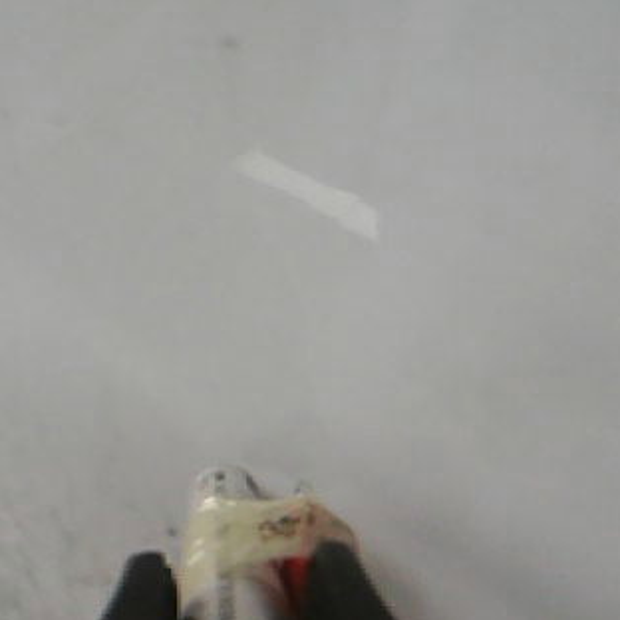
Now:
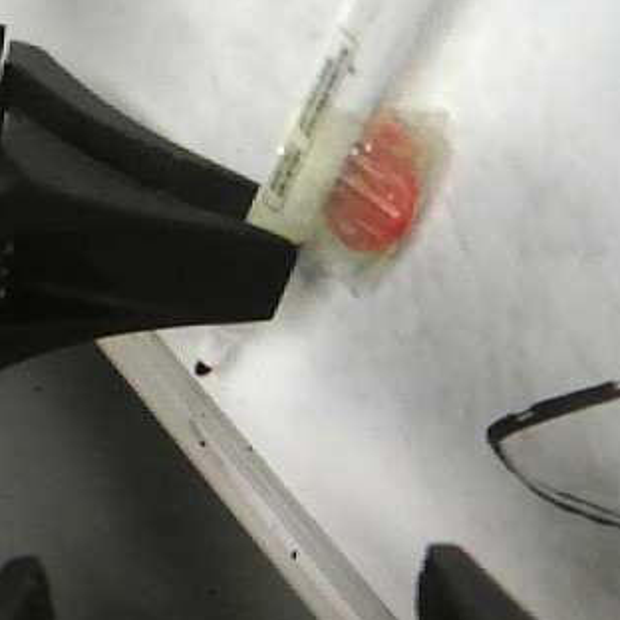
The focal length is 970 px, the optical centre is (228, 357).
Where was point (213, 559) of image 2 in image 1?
out of view
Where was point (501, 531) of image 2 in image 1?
out of view
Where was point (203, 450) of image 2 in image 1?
out of view
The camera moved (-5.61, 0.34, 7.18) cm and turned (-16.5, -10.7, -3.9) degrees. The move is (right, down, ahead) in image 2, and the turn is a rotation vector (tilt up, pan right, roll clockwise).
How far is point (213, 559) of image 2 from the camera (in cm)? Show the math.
In image 1: out of view, so can't triangulate
Depth by eye: about 121.6 cm
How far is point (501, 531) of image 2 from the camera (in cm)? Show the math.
In image 1: out of view, so can't triangulate
Depth by eye: about 22.4 cm
